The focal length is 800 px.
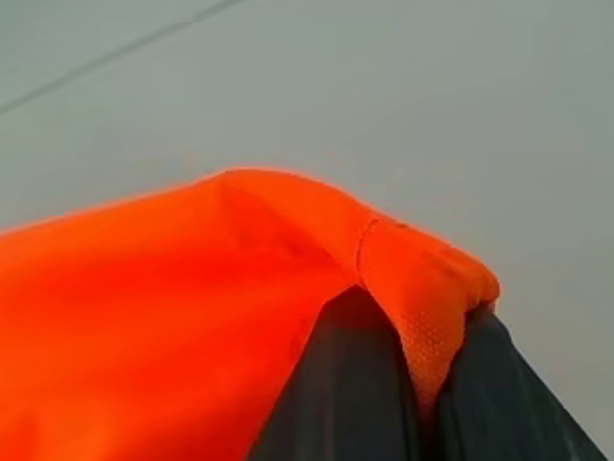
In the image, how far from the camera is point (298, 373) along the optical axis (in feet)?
0.236

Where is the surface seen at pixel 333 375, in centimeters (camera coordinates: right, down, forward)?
(0.2, 1.3, 7.1)

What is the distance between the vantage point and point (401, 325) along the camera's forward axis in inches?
2.96

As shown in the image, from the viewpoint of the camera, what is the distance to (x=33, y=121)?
264 millimetres

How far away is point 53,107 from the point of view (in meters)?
0.267

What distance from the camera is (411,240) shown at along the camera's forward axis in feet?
0.270

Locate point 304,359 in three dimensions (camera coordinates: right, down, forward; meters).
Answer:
(0.000, 0.012, 0.073)

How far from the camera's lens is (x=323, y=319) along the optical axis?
0.256 ft

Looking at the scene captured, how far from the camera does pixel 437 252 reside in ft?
0.265

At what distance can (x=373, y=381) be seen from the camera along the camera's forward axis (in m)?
0.070

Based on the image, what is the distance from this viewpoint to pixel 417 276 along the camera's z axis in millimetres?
78
